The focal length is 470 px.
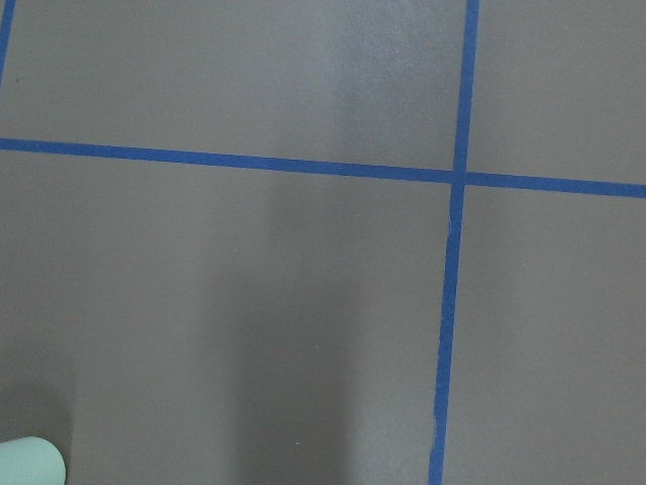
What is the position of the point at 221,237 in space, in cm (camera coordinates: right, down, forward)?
(-8.3, -0.2, 38.1)

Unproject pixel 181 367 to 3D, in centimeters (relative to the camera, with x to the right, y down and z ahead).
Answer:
(-11.4, 10.2, 37.5)

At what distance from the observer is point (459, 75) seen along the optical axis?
37.6cm

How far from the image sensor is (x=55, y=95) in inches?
15.78

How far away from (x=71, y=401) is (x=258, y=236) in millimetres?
204

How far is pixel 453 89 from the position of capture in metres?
0.375

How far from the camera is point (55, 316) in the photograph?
386 millimetres

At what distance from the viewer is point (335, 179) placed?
37.7 centimetres

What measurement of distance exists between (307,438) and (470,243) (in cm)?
19.9

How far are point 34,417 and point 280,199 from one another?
26.9 cm

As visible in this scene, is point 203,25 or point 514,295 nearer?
point 514,295

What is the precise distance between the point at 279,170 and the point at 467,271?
171mm

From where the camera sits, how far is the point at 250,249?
0.378 m

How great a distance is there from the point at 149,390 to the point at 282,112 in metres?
0.250

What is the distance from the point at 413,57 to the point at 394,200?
0.119 meters

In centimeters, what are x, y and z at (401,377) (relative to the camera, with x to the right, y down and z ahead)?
(6.1, 10.6, 36.2)

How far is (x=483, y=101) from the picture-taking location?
0.372 meters

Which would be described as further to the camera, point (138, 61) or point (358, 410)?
point (138, 61)

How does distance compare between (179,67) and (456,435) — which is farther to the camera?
(179,67)

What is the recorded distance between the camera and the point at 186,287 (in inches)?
14.96

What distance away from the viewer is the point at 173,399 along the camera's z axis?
14.70 inches
